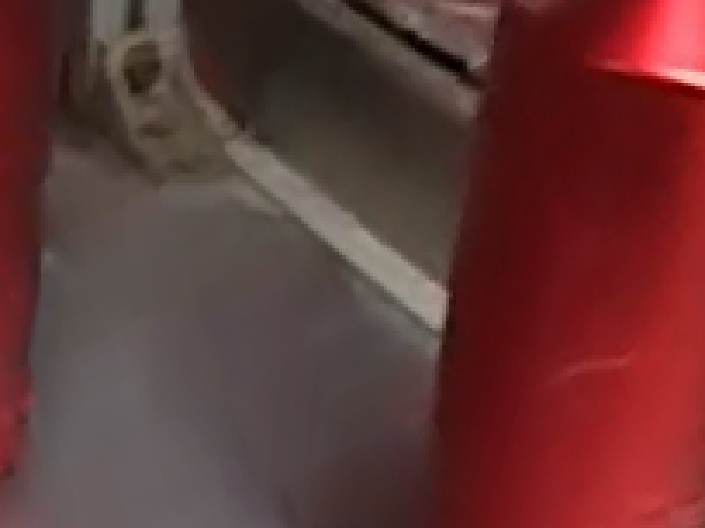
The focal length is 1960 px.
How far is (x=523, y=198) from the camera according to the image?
0.472 m

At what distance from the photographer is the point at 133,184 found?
76.7cm

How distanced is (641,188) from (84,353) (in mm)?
279

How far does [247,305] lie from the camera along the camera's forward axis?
71.2cm

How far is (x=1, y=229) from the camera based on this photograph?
1.726 ft

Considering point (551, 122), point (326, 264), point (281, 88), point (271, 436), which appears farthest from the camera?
point (281, 88)

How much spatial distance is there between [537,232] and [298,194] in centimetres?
40.5

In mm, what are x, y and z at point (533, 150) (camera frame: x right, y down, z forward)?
(43, -27, 467)

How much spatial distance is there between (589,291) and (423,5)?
43.9cm

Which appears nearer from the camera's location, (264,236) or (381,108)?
(264,236)

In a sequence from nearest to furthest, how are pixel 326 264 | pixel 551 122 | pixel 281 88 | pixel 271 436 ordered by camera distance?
pixel 551 122, pixel 271 436, pixel 326 264, pixel 281 88

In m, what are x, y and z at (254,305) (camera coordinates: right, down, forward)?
(-0.036, 0.015, 0.711)

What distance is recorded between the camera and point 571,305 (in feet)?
1.571

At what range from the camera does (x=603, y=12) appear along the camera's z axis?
0.467m

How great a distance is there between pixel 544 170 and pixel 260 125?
42.3cm

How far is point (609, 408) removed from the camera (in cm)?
49.5

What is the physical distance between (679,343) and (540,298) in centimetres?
3.9

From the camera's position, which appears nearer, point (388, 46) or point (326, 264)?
point (326, 264)

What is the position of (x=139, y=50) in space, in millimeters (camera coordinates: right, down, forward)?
(-86, -86, 785)

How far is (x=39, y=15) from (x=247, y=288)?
0.778 feet

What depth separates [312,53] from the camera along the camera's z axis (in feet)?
2.845

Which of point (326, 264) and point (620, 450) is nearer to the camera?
point (620, 450)

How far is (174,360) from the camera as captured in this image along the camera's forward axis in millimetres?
683
